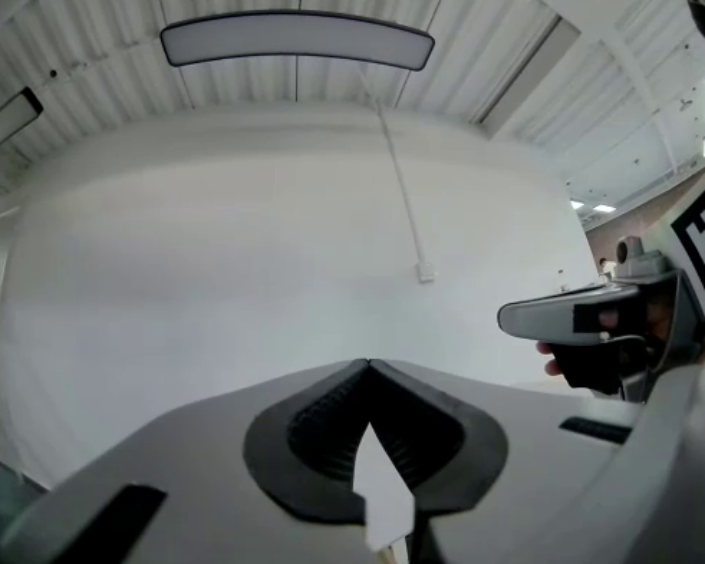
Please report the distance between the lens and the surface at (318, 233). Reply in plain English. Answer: The surface at (318, 233) sits 37.0in from the camera.
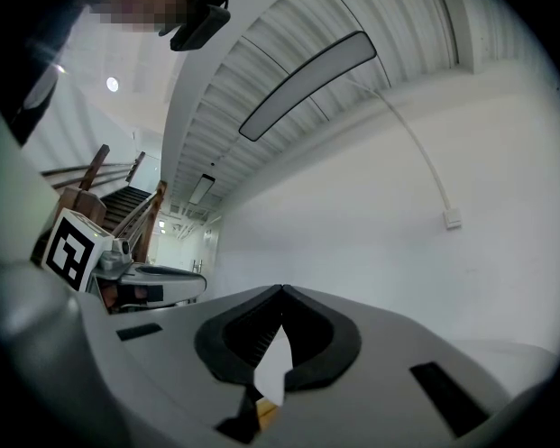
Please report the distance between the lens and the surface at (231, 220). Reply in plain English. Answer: The surface at (231, 220) sits 89.4in from the camera.
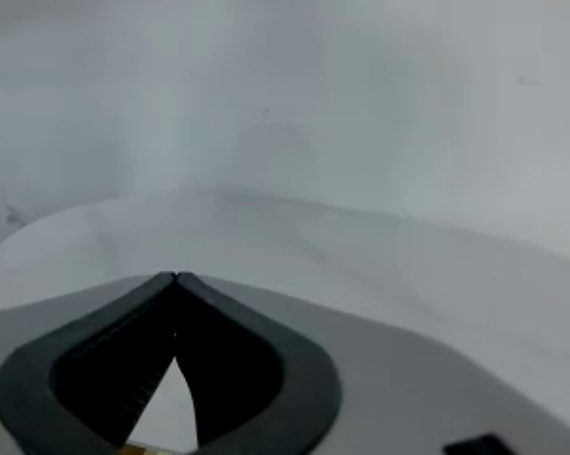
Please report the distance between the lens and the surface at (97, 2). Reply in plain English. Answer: The surface at (97, 2) sits 21.2in from the camera.
